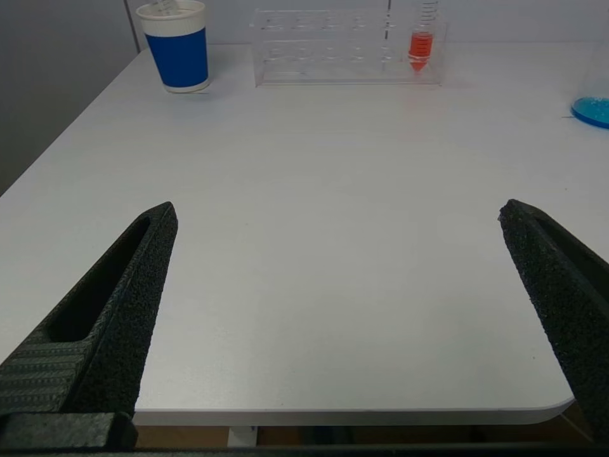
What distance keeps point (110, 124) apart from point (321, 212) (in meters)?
0.289

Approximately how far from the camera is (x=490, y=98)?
1.600 feet

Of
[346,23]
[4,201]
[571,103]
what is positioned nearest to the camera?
[4,201]

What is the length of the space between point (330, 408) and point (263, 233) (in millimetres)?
144

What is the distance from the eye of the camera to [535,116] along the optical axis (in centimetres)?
44.9

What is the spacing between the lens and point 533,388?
218mm

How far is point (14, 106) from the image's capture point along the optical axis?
814 millimetres

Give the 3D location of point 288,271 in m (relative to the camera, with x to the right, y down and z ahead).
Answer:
(-0.011, 0.030, 0.288)

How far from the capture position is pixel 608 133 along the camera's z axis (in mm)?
414

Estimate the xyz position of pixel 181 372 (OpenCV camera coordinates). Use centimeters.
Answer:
(-7.0, 8.2, 23.4)

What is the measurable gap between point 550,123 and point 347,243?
0.970ft

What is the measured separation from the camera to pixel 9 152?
0.899m

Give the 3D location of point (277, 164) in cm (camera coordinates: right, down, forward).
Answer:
(-2.5, -6.1, 38.9)

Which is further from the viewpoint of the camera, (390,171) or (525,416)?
(390,171)

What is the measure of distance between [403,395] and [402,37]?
45.7 cm

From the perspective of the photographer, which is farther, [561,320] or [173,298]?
[173,298]

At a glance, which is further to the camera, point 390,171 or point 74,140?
point 74,140

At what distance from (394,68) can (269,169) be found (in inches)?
10.17

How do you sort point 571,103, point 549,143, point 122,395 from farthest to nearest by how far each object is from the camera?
point 571,103 → point 549,143 → point 122,395

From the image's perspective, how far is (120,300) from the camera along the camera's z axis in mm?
84

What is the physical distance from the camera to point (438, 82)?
527 mm

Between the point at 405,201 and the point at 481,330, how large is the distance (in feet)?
0.424

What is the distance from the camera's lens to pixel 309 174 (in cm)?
37.5
